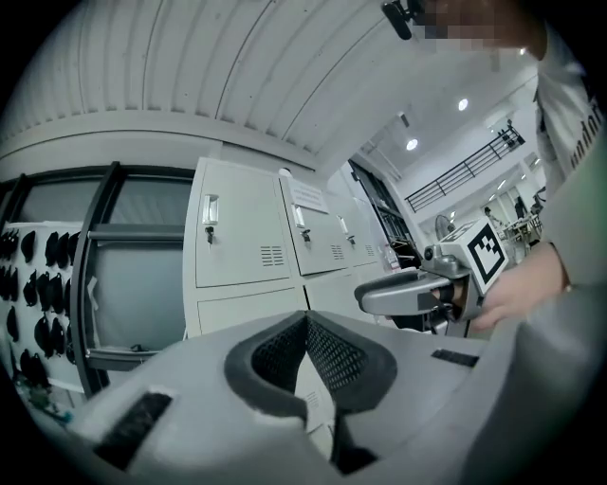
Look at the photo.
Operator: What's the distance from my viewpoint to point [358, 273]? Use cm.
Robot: 61
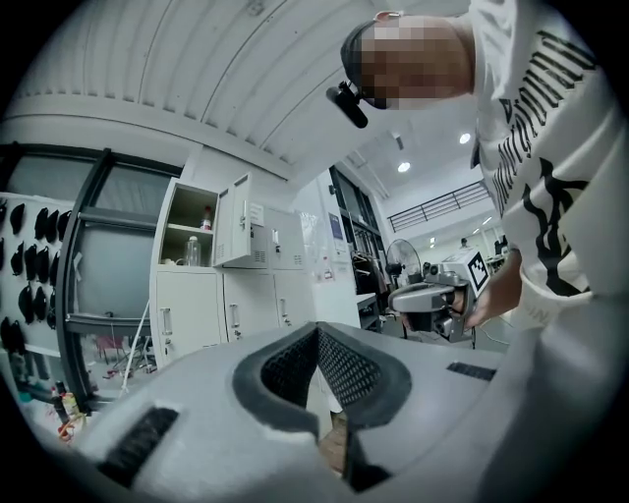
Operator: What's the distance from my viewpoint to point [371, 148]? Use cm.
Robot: 404
